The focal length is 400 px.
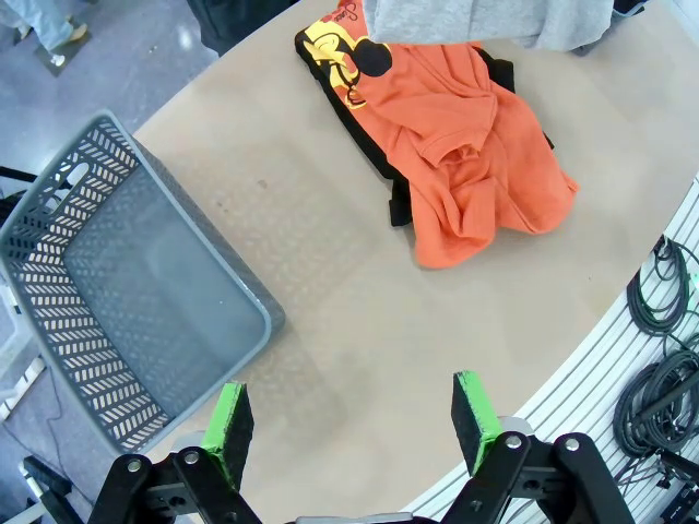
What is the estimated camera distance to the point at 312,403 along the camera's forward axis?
43.3cm

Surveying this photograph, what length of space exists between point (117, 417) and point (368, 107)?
43.7 cm

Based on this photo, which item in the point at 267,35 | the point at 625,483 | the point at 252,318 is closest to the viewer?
the point at 252,318

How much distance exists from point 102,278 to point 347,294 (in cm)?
32.1

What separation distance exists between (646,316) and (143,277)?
0.792 metres

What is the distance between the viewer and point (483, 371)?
0.431 m

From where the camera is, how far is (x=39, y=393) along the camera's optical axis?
1.314 metres

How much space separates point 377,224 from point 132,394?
13.92 inches

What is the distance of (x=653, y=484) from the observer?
0.537 metres

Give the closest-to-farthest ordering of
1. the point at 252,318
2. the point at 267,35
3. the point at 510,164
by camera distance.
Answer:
the point at 510,164
the point at 252,318
the point at 267,35

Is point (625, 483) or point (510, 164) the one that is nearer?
point (510, 164)

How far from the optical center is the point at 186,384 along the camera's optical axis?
43.2cm

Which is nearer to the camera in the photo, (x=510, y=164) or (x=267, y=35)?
(x=510, y=164)

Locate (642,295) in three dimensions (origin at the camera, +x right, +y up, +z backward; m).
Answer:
(0.525, -0.057, -0.567)

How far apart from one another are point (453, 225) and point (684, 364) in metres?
0.596

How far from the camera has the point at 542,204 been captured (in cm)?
41.5

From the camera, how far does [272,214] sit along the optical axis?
450mm

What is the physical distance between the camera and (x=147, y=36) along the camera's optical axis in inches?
56.66

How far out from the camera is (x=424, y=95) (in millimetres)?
378

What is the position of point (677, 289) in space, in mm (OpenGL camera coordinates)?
(630, -51, -568)

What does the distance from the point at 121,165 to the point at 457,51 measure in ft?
1.380

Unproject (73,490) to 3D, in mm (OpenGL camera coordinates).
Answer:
(-1265, -1044, -1272)

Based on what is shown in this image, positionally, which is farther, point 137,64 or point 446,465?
point 137,64
